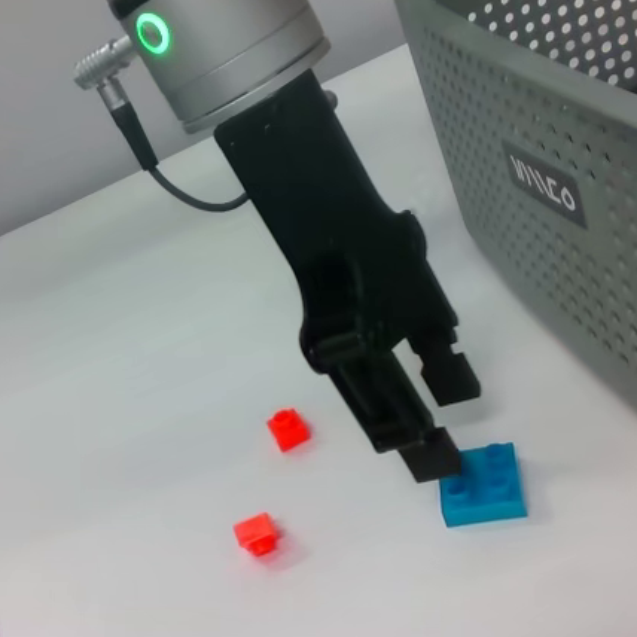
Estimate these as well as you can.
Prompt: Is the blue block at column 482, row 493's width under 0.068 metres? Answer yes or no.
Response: Yes.

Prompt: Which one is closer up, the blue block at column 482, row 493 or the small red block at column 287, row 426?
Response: The blue block.

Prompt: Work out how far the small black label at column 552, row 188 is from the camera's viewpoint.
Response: 0.34 metres.

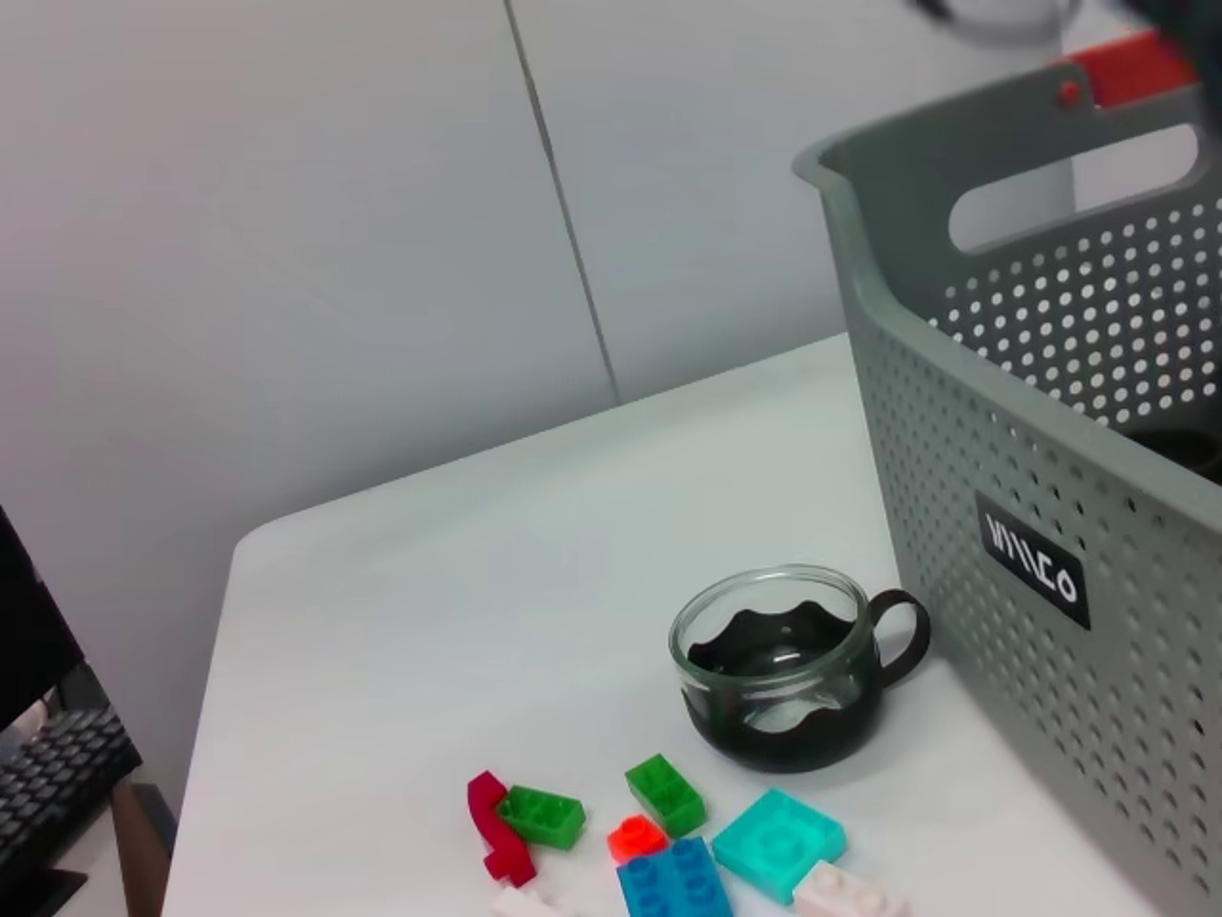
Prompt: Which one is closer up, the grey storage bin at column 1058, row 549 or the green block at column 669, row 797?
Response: The grey storage bin.

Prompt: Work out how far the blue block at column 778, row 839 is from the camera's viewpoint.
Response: 0.39 metres.

